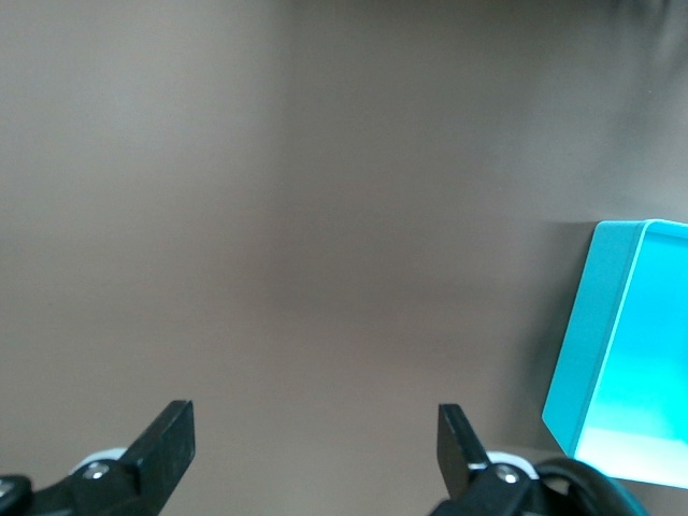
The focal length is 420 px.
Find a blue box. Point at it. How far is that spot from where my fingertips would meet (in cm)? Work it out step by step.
Where the fingertips would meet: at (319, 411), depth ≈ 16.4 cm
Blue box: at (615, 413), depth ≈ 60.8 cm
Forward = object depth - fingertip depth = 60.8 - 16.4 = 44.4 cm
Right of the fingertips ≈ 40.8 cm
Down from the fingertips ≈ 16.7 cm
Total distance = √(forward² + right² + down²) = √(44.4² + 40.8² + 16.7²) = 62.6 cm
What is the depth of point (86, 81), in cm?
50.7
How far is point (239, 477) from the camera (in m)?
0.61
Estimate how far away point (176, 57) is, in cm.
50.5
